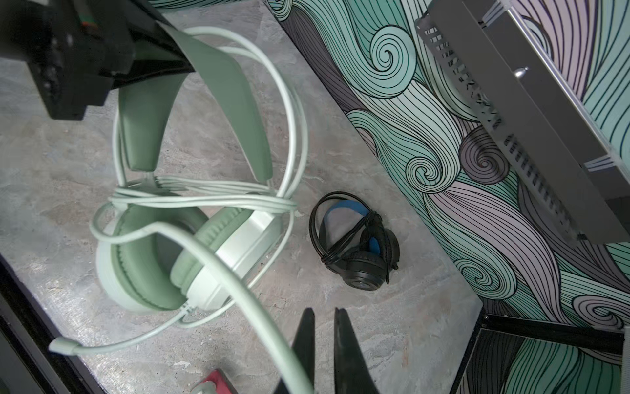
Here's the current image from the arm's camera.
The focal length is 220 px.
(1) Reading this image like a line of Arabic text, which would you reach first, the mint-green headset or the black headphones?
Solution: the black headphones
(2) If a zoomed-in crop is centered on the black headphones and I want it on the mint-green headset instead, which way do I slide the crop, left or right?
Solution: left
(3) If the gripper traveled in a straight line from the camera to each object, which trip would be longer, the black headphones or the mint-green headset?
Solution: the black headphones
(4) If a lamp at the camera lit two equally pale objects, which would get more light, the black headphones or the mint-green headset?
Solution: the mint-green headset
